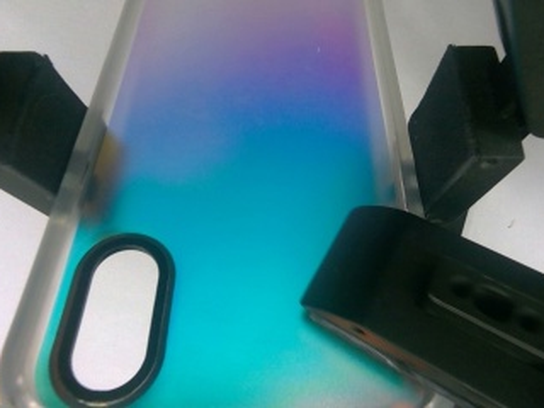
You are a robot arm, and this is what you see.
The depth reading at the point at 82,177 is 7.9 cm.
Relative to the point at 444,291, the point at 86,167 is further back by 3.0 cm.
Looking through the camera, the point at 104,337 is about 31.0 cm away.
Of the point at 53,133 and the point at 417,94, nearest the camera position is the point at 53,133.
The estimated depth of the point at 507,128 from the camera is 6.3 cm.
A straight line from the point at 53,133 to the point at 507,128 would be 8.9 cm long.
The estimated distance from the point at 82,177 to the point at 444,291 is 7.2 cm.
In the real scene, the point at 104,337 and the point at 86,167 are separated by 27.7 cm, point to point.
